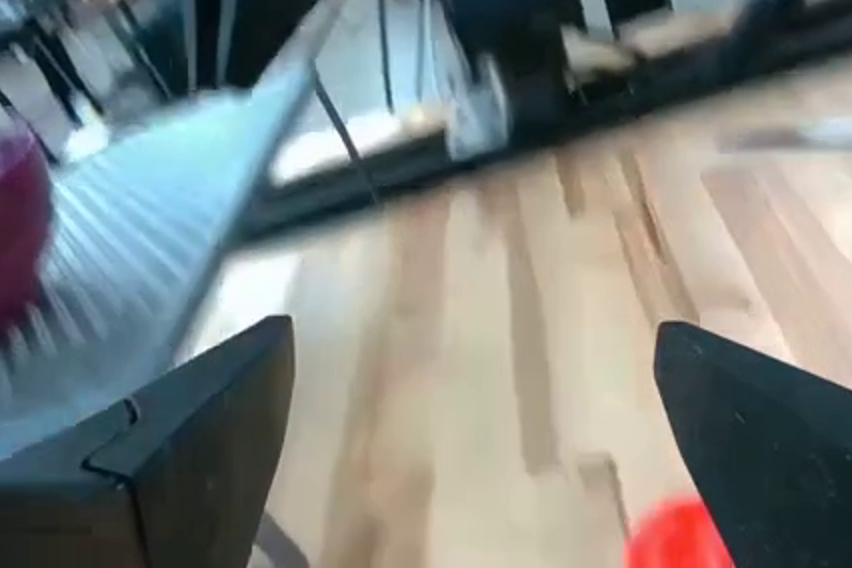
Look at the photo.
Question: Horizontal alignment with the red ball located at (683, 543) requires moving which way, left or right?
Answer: right

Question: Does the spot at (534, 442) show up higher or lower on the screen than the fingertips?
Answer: lower

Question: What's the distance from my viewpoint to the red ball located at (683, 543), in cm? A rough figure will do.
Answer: 21

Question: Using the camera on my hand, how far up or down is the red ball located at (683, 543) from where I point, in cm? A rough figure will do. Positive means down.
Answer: 11

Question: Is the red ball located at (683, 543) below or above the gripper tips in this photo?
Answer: below

